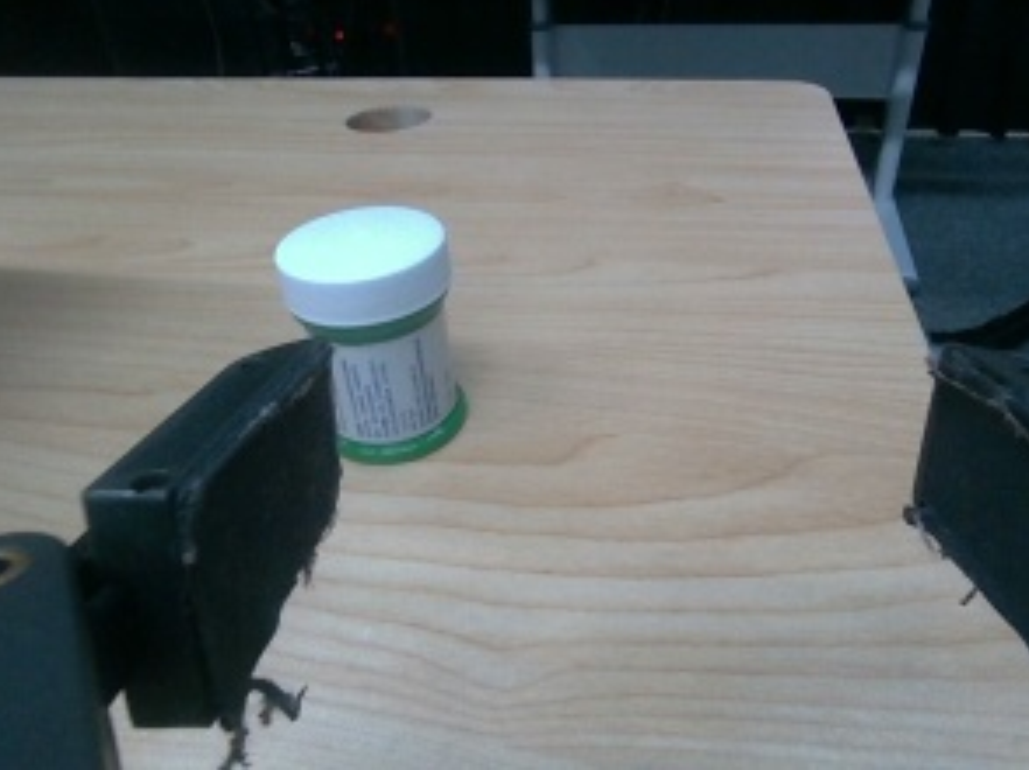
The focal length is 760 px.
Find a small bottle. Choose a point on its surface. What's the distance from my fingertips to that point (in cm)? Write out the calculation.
Where the fingertips would meet: at (611, 408), depth ≈ 11.2 cm
Small bottle: at (365, 257), depth ≈ 17.2 cm
Ahead = object depth − fingertip depth = 17.2 − 11.2 = 6.0 cm
Right of the fingertips ≈ -5.1 cm
Down from the fingertips ≈ -3.0 cm
Distance = √(ahead² + right² + down²) = √(6.0² + (-5.1)² + (-3.0)²) = 8.4 cm
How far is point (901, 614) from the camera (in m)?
0.15
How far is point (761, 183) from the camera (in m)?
0.33
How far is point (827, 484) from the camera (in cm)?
18.1
